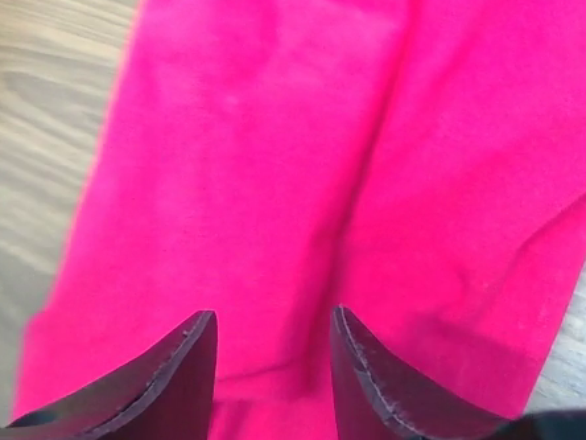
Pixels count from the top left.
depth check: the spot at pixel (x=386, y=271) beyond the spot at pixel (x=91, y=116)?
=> no
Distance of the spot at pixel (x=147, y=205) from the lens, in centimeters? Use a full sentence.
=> From where the picture was taken, the spot at pixel (x=147, y=205) is about 24.6 cm away.
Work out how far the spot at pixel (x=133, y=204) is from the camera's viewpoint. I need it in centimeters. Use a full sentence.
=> In this image, the depth of the spot at pixel (x=133, y=204) is roughly 24.9 cm.
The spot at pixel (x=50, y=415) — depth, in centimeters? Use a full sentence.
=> From the viewpoint of this photo, the spot at pixel (x=50, y=415) is 7.4 cm away.
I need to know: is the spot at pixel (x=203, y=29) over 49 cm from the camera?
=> no
